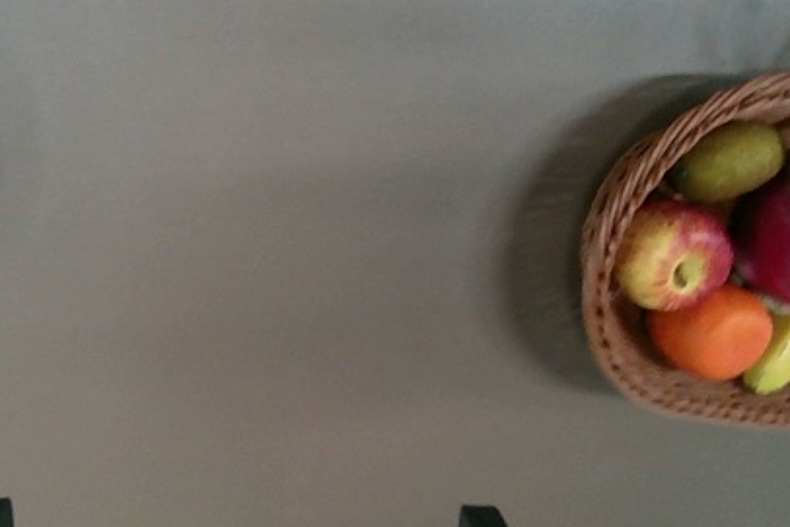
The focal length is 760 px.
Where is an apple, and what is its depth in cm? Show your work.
Location: (674, 263)
Opposite edges: (625, 234), (724, 283)
Apparent size = √((724 − 625)² + (283 − 234)²) = 110 px
Physical size ≈ 7.2 cm
Depth = focal length × physical size ÷ apparent size = 760 × 7.2 ÷ 110 = 49.7 cm
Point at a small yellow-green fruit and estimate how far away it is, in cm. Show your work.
Location: (738, 156)
Opposite edges: (712, 133), (742, 193)
Apparent size = √((742 − 712)² + (193 − 133)²) = 67 px
Physical size ≈ 4.3 cm
Depth = focal length × physical size ÷ apparent size = 760 × 4.3 ÷ 67 = 48.8 cm
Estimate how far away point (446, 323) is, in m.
0.548
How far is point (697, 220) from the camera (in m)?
0.470
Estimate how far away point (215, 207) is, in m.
0.489
